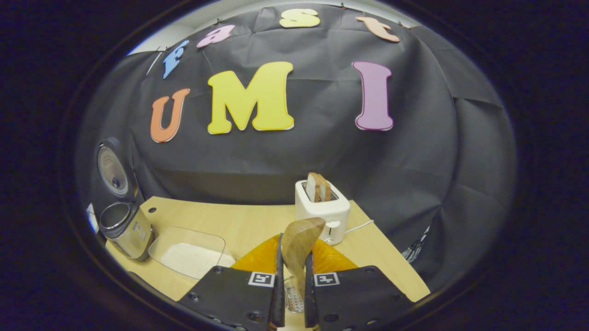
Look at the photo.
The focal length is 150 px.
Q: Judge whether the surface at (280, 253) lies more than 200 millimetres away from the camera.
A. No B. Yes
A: A. No
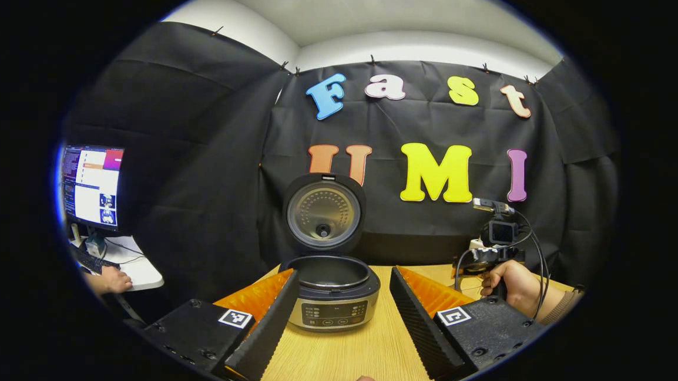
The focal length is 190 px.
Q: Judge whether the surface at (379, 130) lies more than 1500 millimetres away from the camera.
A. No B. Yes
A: A. No
